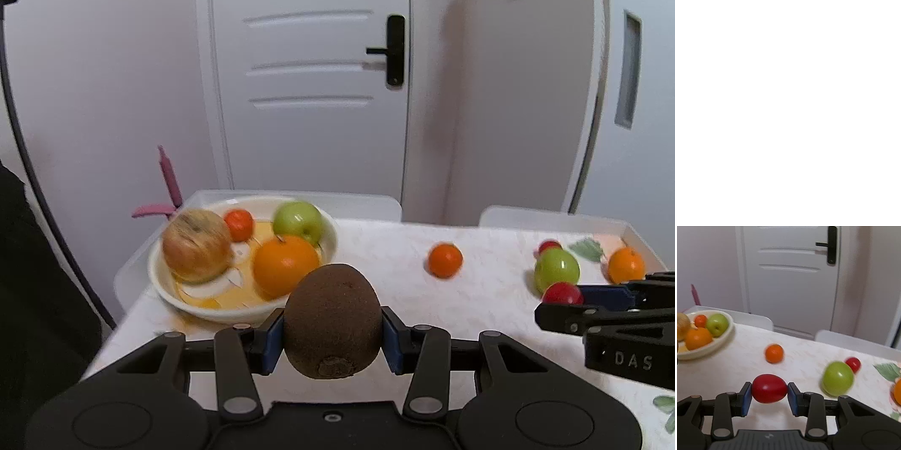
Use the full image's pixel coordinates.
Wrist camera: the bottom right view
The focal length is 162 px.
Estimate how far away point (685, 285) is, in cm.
85.8
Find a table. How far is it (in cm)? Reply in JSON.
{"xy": [801, 364], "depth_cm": 29.8}
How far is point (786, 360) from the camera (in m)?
0.31
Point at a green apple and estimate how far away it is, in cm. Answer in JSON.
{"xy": [838, 378], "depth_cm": 21.2}
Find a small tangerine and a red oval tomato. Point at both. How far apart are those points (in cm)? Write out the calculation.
Small tangerine: at (774, 353), depth ≈ 29.3 cm
Red oval tomato: at (769, 388), depth ≈ 12.9 cm
Offset across the image ≈ 2.6 cm
Depth offset = 29.3 − 12.9 = 16.4 cm
Straight-line distance = √(offset across the image² + depth offset²) = √(2.6² + 16.4²) = 16.6 cm
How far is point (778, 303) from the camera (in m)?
1.32
